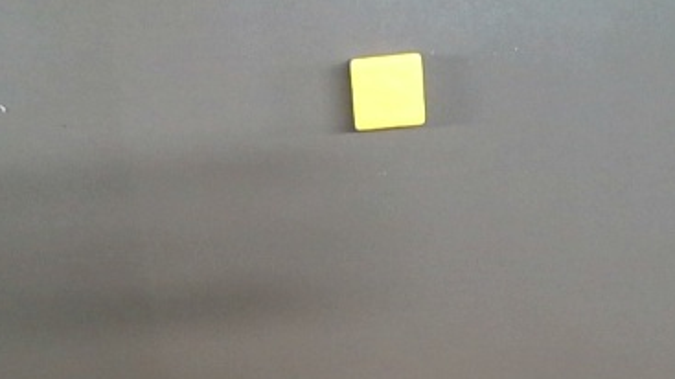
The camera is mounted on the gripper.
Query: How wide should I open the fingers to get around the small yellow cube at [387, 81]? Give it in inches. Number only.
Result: 2.0
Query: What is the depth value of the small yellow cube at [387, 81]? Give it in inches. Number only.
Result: 20.2
